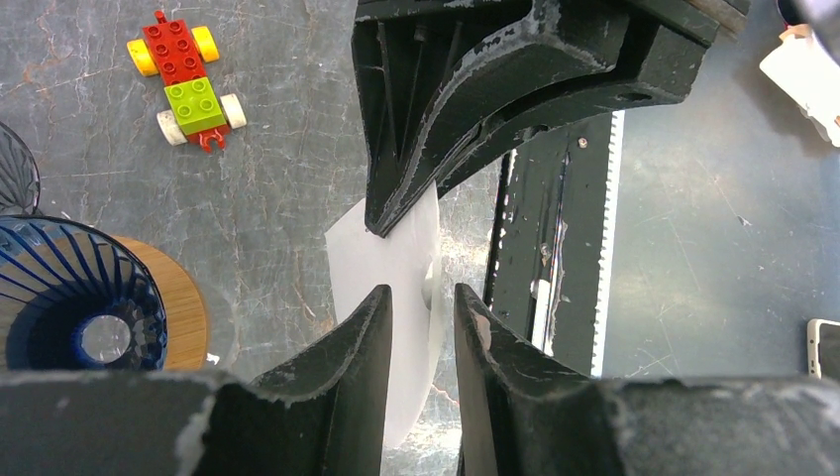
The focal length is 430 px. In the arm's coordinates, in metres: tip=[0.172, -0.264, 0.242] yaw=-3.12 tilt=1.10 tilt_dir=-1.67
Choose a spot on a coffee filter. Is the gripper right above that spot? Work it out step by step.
Coffee filter: at (394, 262)
Spot straight below the gripper: (417, 294)
Error right in the image ≈ -0.006 m
Error up in the image ≈ 0.014 m
Image right, in the arm's axes = (cos(yaw), sin(yaw)) = (cos(-3.12), sin(-3.12)) = (-1.000, -0.022)
Image up, in the arm's axes = (-sin(yaw), cos(yaw)) = (0.022, -1.000)
Move = error right * image right + error up * image up = -0.006 * (-1.000, -0.022) + 0.014 * (0.022, -1.000) = (0.006, -0.014) m
Target = tip + move = (0.172, -0.264) + (0.006, -0.014) = (0.178, -0.278) m
Length of the move = sqrt(0.006^2 + (-0.014)^2) = 0.015 m
Lined up (within 0.02 m)? 0.015 < 0.02, so yes
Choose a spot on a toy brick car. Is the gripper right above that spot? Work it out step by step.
Toy brick car: at (189, 80)
Spot straight below the gripper: (417, 294)
Error right in the image ≈ -0.139 m
Error up in the image ≈ 0.170 m
Image right, in the arm's axes = (cos(yaw), sin(yaw)) = (cos(-3.12), sin(-3.12)) = (-1.000, -0.022)
Image up, in the arm's axes = (-sin(yaw), cos(yaw)) = (0.022, -1.000)
Move = error right * image right + error up * image up = -0.139 * (-1.000, -0.022) + 0.170 * (0.022, -1.000) = (0.143, -0.167) m
Target = tip + move = (0.172, -0.264) + (0.143, -0.167) = (0.315, -0.431) m
Length of the move = sqrt(0.143^2 + (-0.167)^2) = 0.220 m
Lined up (within 0.02 m)? 0.220 >= 0.02, so no
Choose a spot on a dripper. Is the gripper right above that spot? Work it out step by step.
Dripper: at (60, 288)
Spot straight below the gripper: (417, 294)
Error right in the image ≈ -0.148 m
Error up in the image ≈ 0.006 m
Image right, in the arm's axes = (cos(yaw), sin(yaw)) = (cos(-3.12), sin(-3.12)) = (-1.000, -0.022)
Image up, in the arm's axes = (-sin(yaw), cos(yaw)) = (0.022, -1.000)
Move = error right * image right + error up * image up = -0.148 * (-1.000, -0.022) + 0.006 * (0.022, -1.000) = (0.148, -0.003) m
Target = tip + move = (0.172, -0.264) + (0.148, -0.003) = (0.320, -0.267) m
Length of the move = sqrt(0.148^2 + (-0.003)^2) = 0.148 m
Lined up (within 0.02 m)? 0.148 >= 0.02, so no
